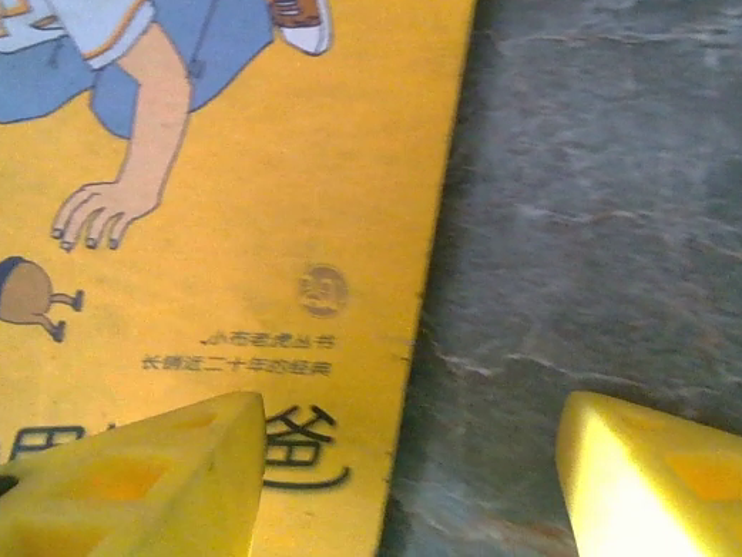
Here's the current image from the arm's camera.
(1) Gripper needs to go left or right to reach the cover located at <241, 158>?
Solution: Left
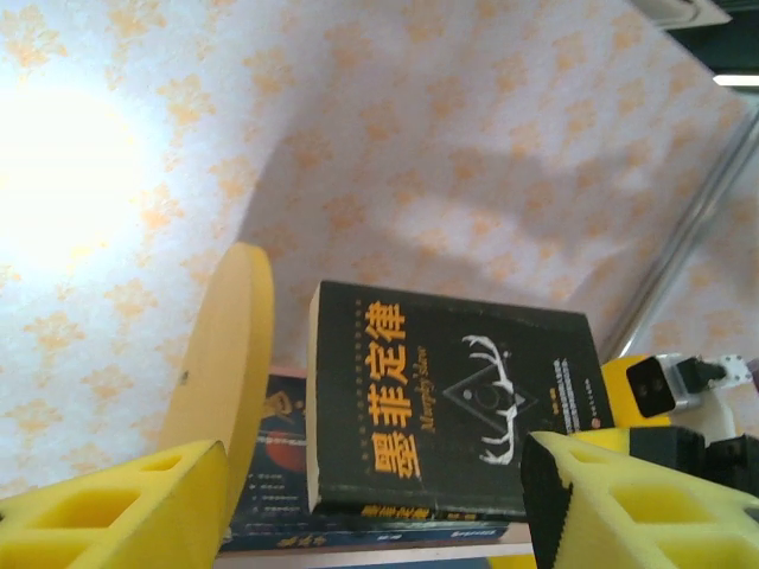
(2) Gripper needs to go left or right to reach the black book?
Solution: Right
